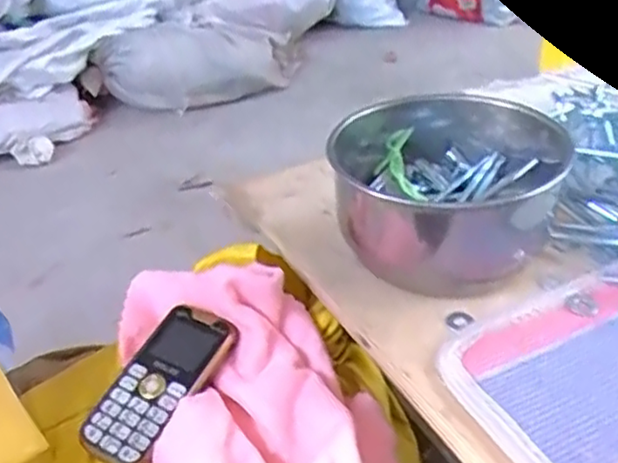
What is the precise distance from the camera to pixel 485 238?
0.47m

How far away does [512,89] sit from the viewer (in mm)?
765

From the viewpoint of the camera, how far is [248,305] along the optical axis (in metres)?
0.49

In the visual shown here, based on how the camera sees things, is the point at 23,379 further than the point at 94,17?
No

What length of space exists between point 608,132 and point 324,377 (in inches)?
14.79

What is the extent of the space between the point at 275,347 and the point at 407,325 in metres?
0.10

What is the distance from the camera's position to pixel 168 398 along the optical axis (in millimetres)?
459

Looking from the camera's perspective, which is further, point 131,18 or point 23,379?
point 131,18

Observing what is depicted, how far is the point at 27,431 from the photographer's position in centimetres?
42.2

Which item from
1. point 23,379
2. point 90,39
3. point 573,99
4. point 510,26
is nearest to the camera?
point 23,379

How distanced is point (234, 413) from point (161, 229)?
115.7 cm

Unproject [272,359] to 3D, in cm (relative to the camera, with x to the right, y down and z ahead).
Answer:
(-2.7, 9.4, 49.1)

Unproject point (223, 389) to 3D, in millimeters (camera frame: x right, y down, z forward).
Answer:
(-61, 112, 473)

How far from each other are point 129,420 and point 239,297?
0.11m

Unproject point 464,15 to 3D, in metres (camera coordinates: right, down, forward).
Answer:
(0.633, -0.887, 2.789)

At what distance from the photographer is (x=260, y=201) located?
618 mm

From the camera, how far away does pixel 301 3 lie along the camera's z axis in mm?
2733

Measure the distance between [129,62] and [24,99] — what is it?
46.8 cm

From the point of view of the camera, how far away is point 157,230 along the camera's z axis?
1.56 metres

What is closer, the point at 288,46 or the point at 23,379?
the point at 23,379

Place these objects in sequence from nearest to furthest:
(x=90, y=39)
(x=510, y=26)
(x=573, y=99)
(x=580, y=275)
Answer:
(x=580, y=275) < (x=573, y=99) < (x=90, y=39) < (x=510, y=26)

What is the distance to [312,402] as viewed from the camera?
45.3 cm

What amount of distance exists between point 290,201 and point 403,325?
0.619ft
